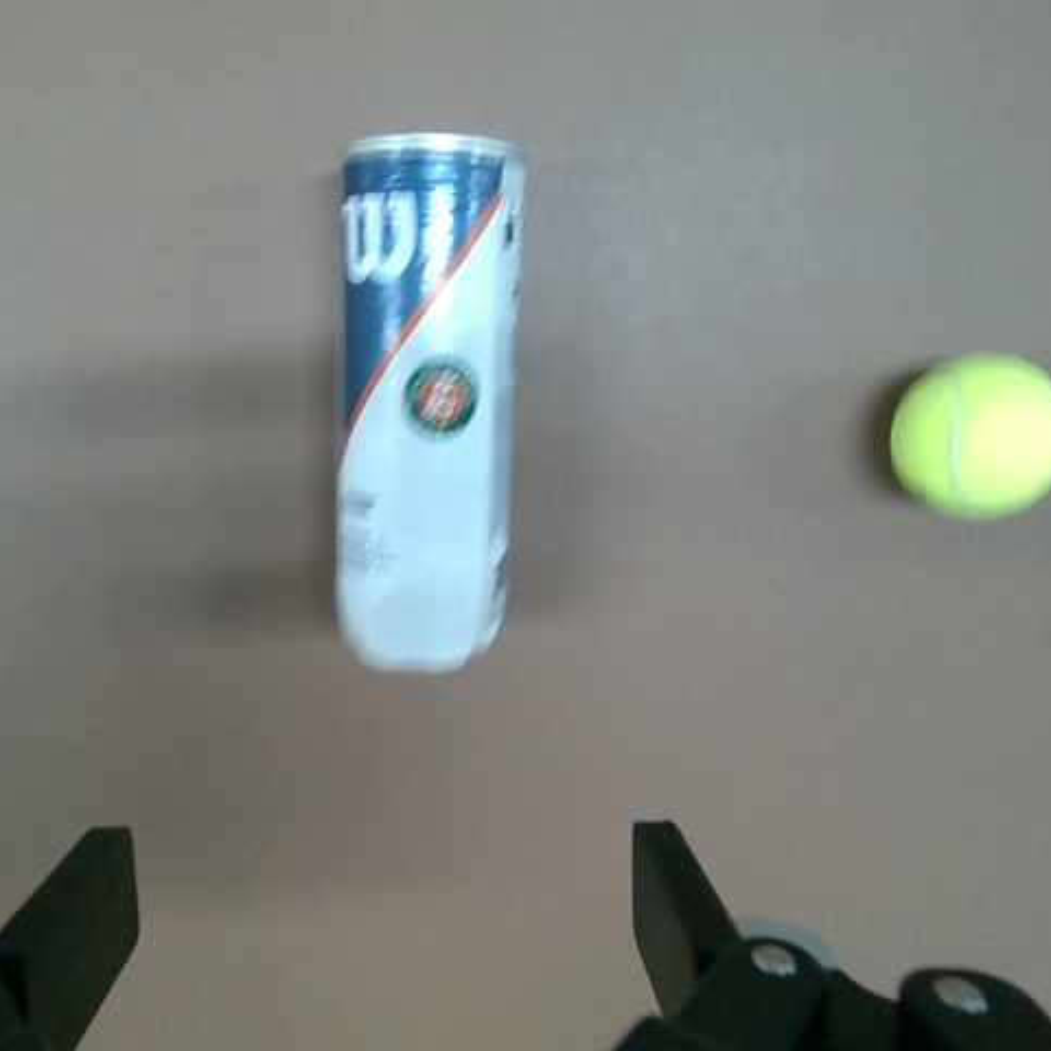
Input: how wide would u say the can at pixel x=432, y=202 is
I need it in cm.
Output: About 6.8 cm
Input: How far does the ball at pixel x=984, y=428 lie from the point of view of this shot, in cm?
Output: About 33.9 cm
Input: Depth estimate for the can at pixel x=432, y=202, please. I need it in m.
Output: About 0.304 m
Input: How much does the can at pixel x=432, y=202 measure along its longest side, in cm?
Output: About 20.8 cm
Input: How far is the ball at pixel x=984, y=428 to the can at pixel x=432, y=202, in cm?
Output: About 23.8 cm
